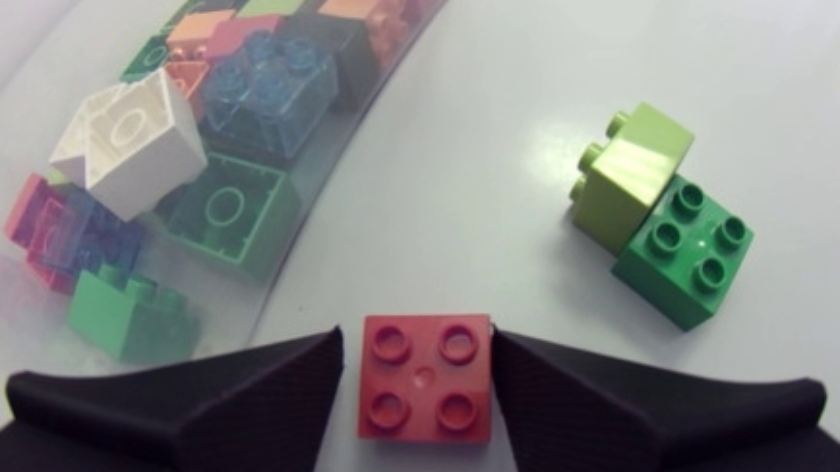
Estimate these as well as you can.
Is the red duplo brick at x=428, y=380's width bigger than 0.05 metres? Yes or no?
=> No.
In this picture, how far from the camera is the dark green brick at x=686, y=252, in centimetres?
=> ~10 centimetres.
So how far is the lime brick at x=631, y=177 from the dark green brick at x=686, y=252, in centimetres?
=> ~3 centimetres.
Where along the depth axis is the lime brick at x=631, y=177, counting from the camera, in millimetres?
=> ~101 millimetres.
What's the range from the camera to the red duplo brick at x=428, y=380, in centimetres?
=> ~10 centimetres.
